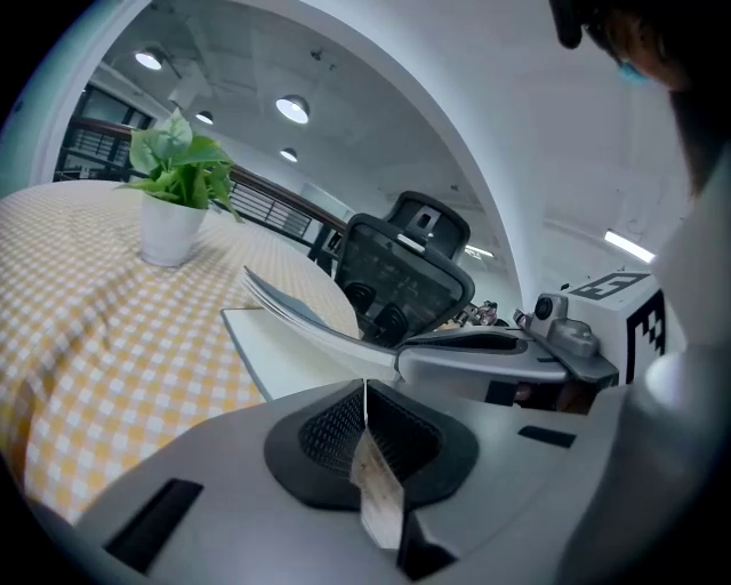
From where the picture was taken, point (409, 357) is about 10.6 cm away.
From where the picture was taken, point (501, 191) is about 148.5 cm away.
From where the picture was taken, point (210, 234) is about 34.4 cm away.
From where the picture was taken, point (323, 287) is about 48.9 cm away.
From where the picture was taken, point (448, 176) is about 262.2 cm away.
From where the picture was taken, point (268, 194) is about 82.3 cm away.
